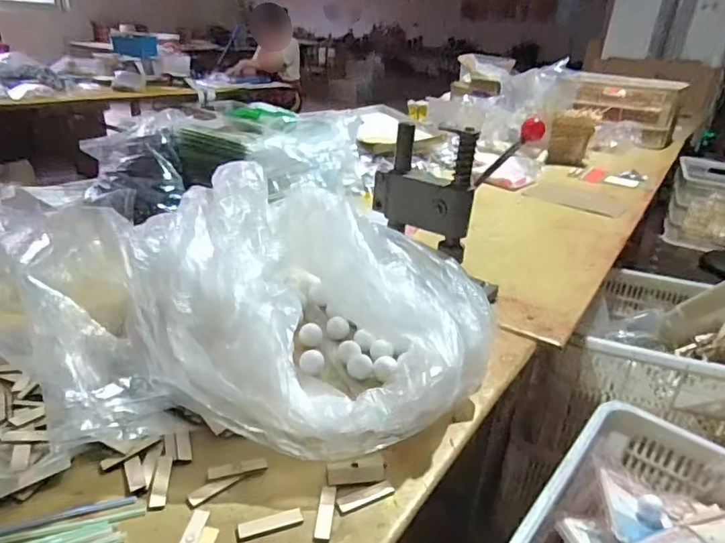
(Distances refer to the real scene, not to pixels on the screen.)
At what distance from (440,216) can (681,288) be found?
2.731 ft

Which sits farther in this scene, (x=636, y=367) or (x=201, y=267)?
(x=636, y=367)

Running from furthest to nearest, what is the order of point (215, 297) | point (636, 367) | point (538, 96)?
1. point (538, 96)
2. point (636, 367)
3. point (215, 297)

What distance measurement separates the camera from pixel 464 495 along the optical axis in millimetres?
1161

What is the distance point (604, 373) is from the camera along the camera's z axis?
42.65 inches

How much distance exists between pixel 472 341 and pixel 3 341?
0.534 meters

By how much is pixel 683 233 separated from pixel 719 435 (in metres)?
1.553

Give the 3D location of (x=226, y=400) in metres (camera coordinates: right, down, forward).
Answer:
(-0.146, 0.139, 0.547)

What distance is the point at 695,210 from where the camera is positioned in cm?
236.4

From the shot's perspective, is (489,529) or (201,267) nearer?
(201,267)

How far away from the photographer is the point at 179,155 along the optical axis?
3.814 ft

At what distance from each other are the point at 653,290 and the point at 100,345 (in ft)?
4.209

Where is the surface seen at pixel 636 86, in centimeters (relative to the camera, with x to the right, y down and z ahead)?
(121.5, -81.9, 225.7)

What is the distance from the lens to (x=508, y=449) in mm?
1238

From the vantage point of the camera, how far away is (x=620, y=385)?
3.538 feet

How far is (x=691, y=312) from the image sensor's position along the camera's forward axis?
1282 millimetres

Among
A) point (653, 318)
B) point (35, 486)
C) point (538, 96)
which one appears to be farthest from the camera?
point (538, 96)

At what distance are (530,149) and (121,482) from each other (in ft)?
5.681

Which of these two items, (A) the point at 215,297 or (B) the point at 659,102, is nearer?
(A) the point at 215,297

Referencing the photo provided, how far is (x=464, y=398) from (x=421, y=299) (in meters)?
0.140

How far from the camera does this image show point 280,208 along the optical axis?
0.860 metres

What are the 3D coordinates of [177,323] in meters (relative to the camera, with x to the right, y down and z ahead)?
(-0.214, 0.060, 0.590)

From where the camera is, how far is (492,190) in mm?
1589
